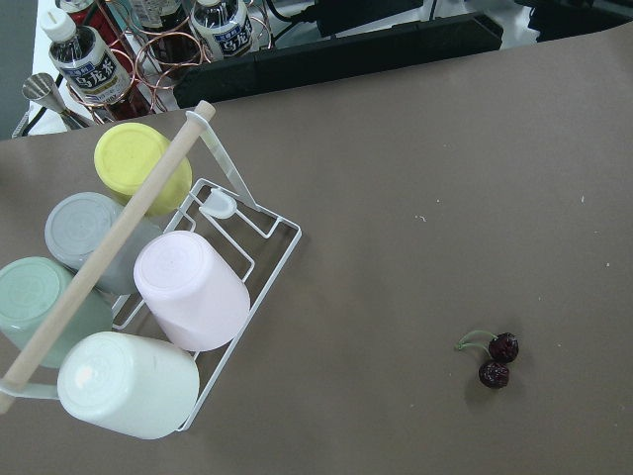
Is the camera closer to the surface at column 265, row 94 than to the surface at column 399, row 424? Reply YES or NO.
NO
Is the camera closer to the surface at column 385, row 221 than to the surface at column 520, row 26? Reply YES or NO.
YES
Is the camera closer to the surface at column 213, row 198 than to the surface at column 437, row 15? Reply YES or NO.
YES
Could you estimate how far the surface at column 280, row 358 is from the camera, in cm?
Around 44.1 cm
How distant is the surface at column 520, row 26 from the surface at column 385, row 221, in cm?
Around 39.8 cm
